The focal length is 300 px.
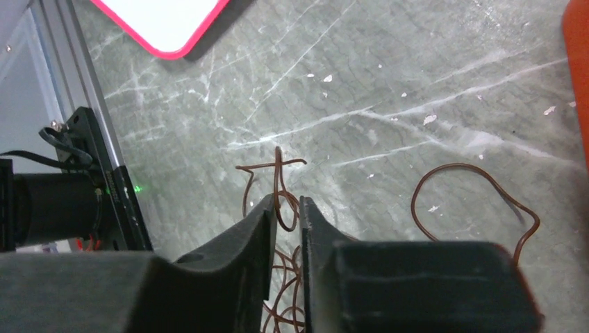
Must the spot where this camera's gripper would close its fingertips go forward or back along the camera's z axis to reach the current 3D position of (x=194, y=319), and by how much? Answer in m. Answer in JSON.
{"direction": "back", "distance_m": 0.103}

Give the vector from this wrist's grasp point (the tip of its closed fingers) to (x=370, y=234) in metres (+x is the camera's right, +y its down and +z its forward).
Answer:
(0.048, 0.022, 0.029)

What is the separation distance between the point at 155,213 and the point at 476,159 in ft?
0.831

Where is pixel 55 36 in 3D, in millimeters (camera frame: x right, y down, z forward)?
(-292, -154, 357)

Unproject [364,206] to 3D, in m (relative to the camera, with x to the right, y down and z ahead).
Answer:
(0.039, 0.025, 0.180)

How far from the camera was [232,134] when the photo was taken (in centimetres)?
22.9

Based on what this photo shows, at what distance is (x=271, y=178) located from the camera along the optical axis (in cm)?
21.2

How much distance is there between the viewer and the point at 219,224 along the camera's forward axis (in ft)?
0.766

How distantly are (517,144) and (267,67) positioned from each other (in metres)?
0.159

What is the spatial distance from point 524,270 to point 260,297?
0.132m

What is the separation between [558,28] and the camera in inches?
5.49

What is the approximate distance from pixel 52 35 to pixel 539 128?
48.8 cm

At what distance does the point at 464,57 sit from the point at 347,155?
8.2cm

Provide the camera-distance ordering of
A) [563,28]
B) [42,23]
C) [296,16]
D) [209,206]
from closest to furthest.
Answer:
[563,28]
[296,16]
[209,206]
[42,23]

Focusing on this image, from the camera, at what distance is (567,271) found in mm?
136

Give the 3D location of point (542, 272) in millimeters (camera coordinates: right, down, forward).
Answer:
(114, 51, 140)

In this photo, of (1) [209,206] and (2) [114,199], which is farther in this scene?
(2) [114,199]

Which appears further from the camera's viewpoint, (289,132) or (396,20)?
(289,132)

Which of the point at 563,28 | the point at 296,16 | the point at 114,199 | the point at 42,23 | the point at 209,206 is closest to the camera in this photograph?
the point at 563,28

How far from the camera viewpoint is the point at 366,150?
0.180 metres

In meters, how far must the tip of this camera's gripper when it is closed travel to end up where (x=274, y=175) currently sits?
0.060

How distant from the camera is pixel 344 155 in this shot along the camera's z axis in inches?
7.35

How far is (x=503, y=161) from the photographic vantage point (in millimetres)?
148

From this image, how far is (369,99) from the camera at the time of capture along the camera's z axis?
180 millimetres

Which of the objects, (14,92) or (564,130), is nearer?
(564,130)

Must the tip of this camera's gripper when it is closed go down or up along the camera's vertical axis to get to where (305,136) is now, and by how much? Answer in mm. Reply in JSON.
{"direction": "up", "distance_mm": 38}
